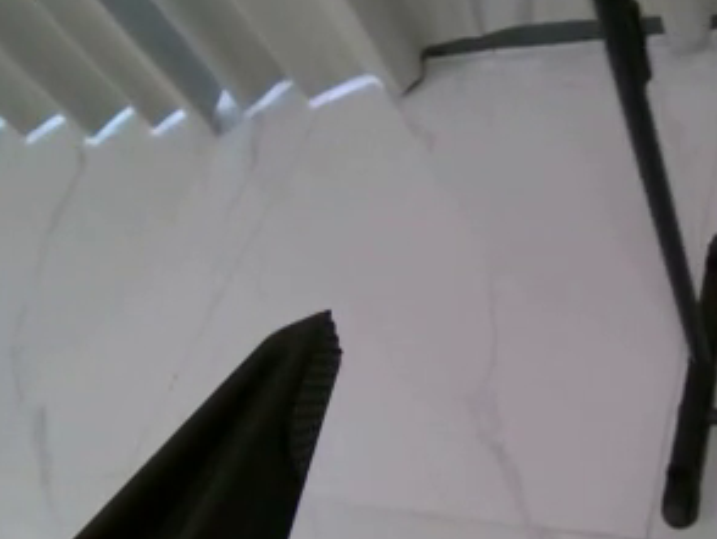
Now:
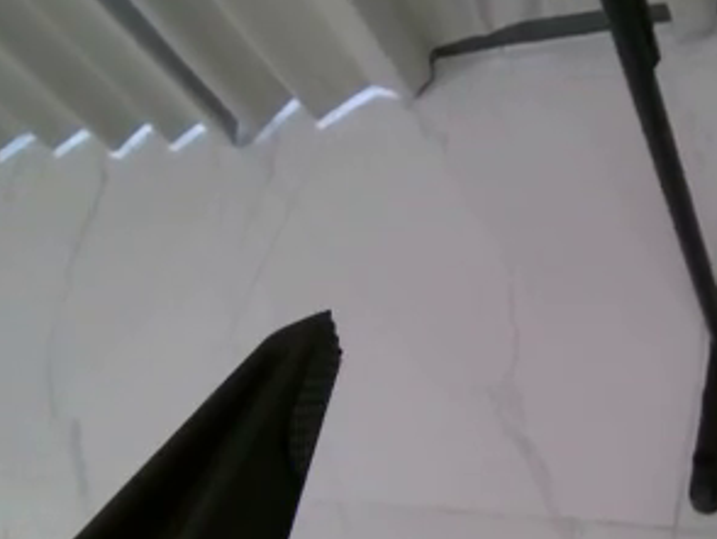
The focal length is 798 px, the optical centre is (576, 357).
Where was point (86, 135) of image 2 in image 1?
[61, 120]
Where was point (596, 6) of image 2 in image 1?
[590, 16]
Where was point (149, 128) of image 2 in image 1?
[131, 111]
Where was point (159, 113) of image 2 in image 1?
[142, 97]
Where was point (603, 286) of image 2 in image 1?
[584, 296]
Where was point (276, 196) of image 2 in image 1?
[258, 189]
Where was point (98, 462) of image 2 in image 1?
[63, 451]
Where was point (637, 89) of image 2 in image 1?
[628, 104]
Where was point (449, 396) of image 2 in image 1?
[426, 399]
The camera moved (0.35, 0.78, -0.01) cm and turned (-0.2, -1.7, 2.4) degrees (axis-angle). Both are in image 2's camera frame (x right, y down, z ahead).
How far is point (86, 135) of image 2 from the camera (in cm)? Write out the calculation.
In image 1: (61, 120)
Lens distortion: small
With the camera's turn undone = (61, 120) rotated by (0.2, 1.7, -2.4) degrees = (84, 142)
Shift in y = 142 - 135 = 7 px, too small to triangulate
Depth by eye ≈ 178.9 cm
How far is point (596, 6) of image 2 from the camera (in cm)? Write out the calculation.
In image 1: (590, 16)
Lens distortion: small
With the camera's turn undone = (590, 16) rotated by (0.2, 1.7, -2.4) degrees = (599, 12)
Shift in y = 12 - 6 = 6 px, too small to triangulate
Depth by eye ≈ 139.0 cm
